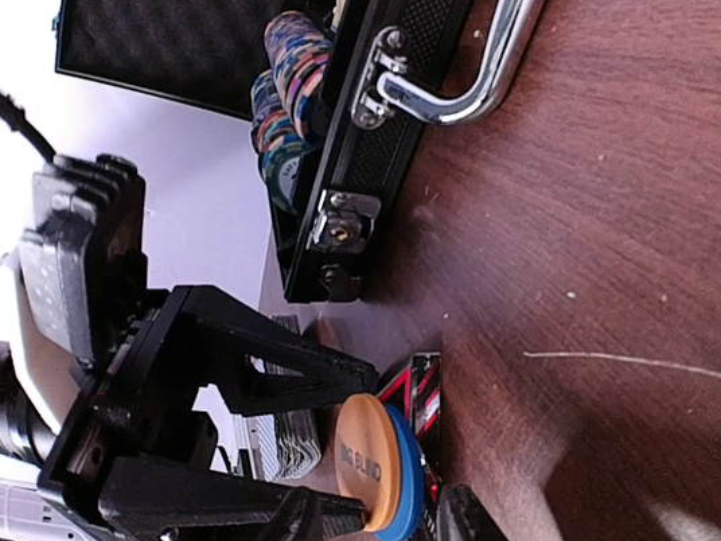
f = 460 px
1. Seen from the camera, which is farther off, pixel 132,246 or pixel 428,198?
Pixel 428,198.
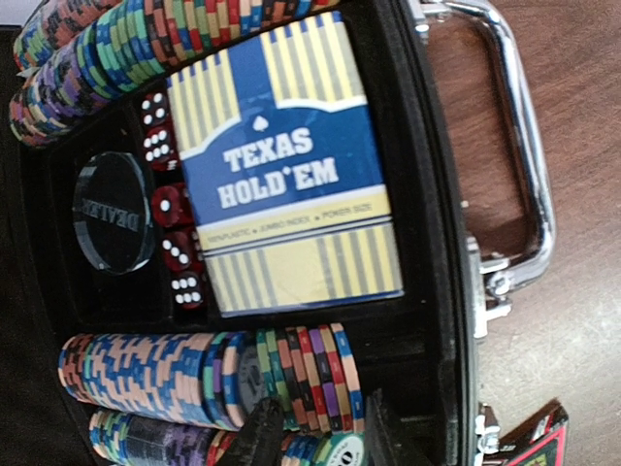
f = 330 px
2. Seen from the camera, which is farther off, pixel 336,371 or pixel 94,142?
Pixel 94,142.
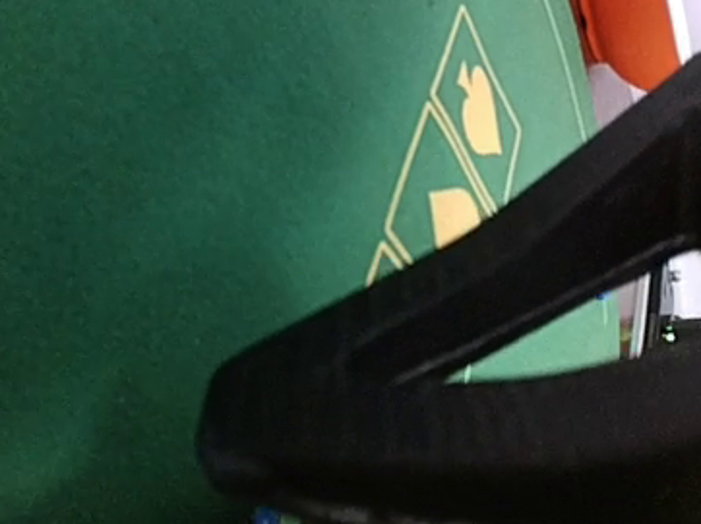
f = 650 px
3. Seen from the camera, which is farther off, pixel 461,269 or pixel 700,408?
Pixel 461,269.
